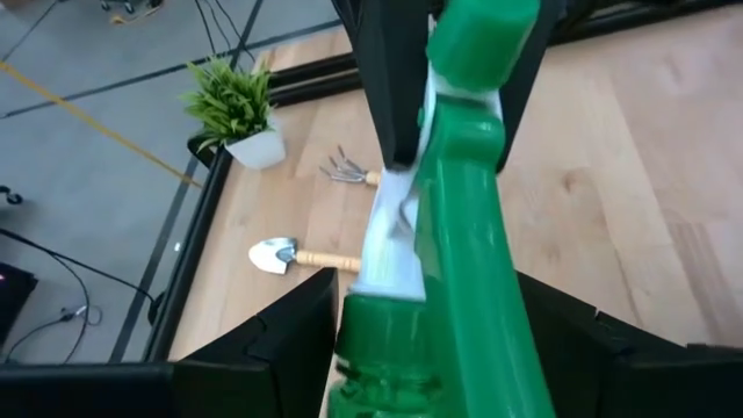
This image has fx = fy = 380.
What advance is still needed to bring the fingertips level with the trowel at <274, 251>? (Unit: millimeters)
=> Still 325 mm.
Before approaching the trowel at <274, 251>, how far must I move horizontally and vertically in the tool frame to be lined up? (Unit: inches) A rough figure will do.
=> Move 5 in to the left and 6 in down.
